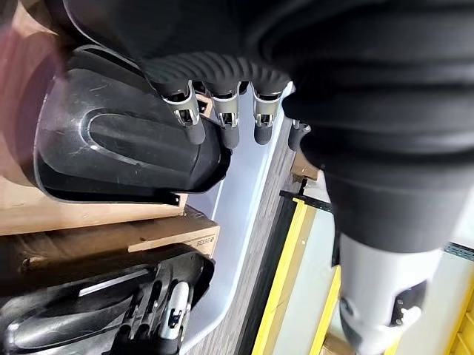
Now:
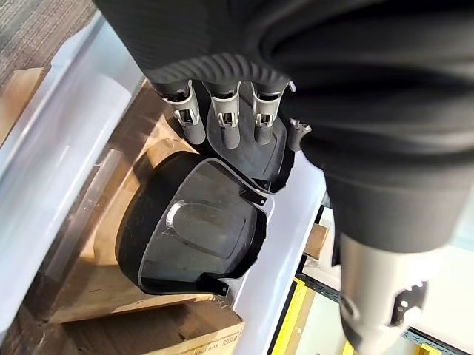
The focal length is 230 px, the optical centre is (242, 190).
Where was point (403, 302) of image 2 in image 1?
on the gripper
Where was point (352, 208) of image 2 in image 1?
on the gripper
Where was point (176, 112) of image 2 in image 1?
on the gripper
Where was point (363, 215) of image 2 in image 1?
on the gripper
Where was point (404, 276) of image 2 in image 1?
on the gripper
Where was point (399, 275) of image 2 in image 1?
on the gripper
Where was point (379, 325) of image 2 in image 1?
on the gripper
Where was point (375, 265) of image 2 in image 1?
on the gripper
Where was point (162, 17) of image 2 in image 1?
on the gripper
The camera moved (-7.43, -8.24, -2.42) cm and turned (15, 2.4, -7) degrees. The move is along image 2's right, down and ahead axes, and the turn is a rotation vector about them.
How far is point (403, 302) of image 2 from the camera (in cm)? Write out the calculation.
In image 1: it moves with the camera, so can't triangulate
Depth by eye ≈ 6.5 cm
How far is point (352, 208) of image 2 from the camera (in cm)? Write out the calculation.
In image 1: it moves with the camera, so can't triangulate
Depth by eye ≈ 6.2 cm
